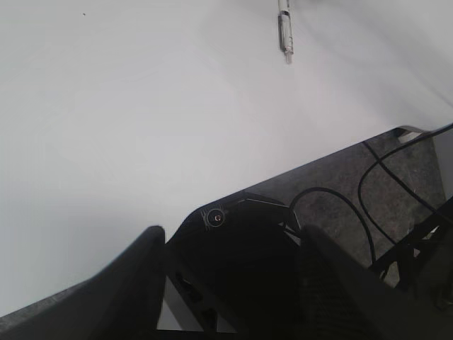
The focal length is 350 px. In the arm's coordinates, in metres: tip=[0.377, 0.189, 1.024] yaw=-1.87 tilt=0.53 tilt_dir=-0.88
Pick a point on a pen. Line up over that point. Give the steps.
Pen: pixel (285, 31)
Spot straight below the gripper: (153, 204)
Gap right in the picture: about 0.152 m
Gap up in the picture: about 0.208 m
Picture right, in the arm's axes = (cos(yaw), sin(yaw)) = (cos(-1.87), sin(-1.87)) = (-0.295, -0.956)
Picture up, in the arm's axes = (-sin(yaw), cos(yaw)) = (0.956, -0.295)
Move = gap right * picture right + gap up * picture up = 0.152 * (-0.295, -0.956) + 0.208 * (0.956, -0.295) = (0.154, -0.207) m
Goal = tip + move = (0.377, 0.189) + (0.154, -0.207) = (0.531, -0.018) m
Distance to move = sqrt(0.154^2 + (-0.207)^2) = 0.258 m
Lined up to begin with (within 0.02 m)? 0.258 >= 0.02, so no
